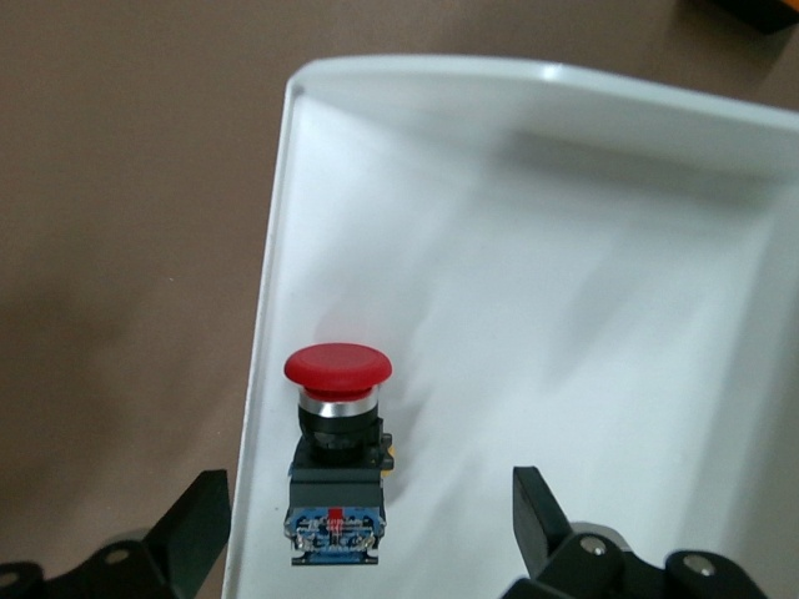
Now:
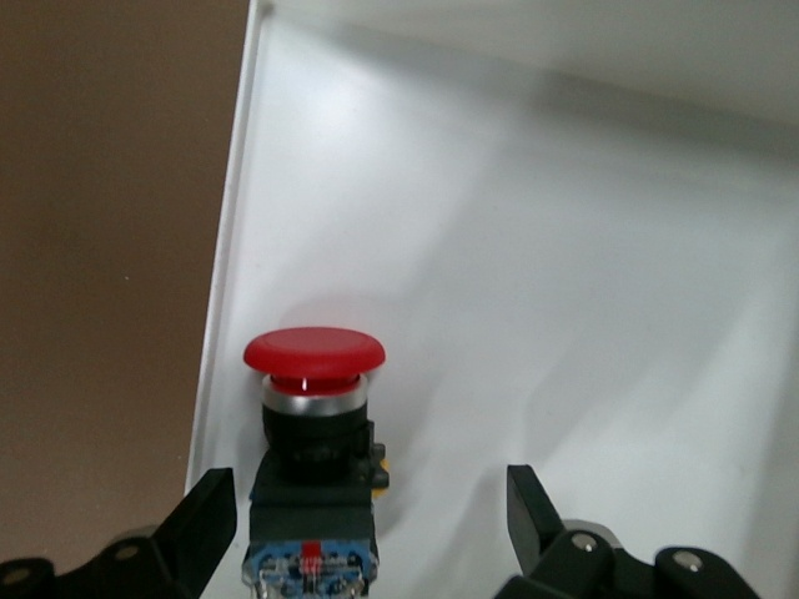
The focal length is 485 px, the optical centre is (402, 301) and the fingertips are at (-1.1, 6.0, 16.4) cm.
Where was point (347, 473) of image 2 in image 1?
[362, 458]
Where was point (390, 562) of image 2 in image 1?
[396, 524]
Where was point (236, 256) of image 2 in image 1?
[276, 289]
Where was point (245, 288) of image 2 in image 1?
[283, 312]
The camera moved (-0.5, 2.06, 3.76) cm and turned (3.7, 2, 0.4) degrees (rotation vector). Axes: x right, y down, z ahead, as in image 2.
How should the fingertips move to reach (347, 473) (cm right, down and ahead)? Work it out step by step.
In image 1: (362, 458)
Lens distortion: small
With the camera's turn undone = (362, 458) rotated by (-3.7, -2, -0.4) degrees = (345, 494)
Parallax in y = 494 - 473 = 21 px
Pixels from centre = 494 - 301 = 193 px
Depth = (focal length * move down - pixels from centre * move ahead) / parallax = (485 * 2.06 - 193 * 3.76) / 21 = (999.1 - 725.68) / 21 = 273.42 / 21 = 13.0 cm
Right of the camera = (x - centre x) * depth / focal length = (347 - 402) * 13.0 / 485 = -1.5 cm
Down from the camera = (y - centre y) * depth / focal length = (473 - 301) * 13.0 / 485 = 4.6 cm
Offset = (right, down, depth) - fingertips = (-1.5, 4.6, 13.0) - (-1.1, 6.0, 16.4) = (-0.4, -1.4, -3.4) cm
Would closing now pinch that exact spot? maybe
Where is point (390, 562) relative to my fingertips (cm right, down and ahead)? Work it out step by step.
In image 1: (396, 524)
Lens distortion: small
With the camera's turn undone = (396, 524) rotated by (-3.7, -2, -0.4) degrees = (380, 564)
Parallax in x = 380 - 390 = -10 px
Pixels from centre = 380 - 402 = -22 px
Depth = (focal length * move right - pixels from centre * move ahead) / parallax = (485 * (-0.5) - (-22) * 3.76) / (-10) = (-242.5 - (-82.72)) / (-10) = -159.78 / (-10) = 16.0 cm
Right of the camera = (x - centre x) * depth / focal length = (390 - 402) * 16.0 / 485 = -0.4 cm
Down from the camera = (y - centre y) * depth / focal length = (562 - 301) * 16.0 / 485 = 8.6 cm
Offset = (right, down, depth) - fingertips = (-0.4, 8.6, 16.0) - (-1.1, 6.0, 16.4) = (0.7, 2.6, -0.4) cm
Would closing now pinch that exact spot? no
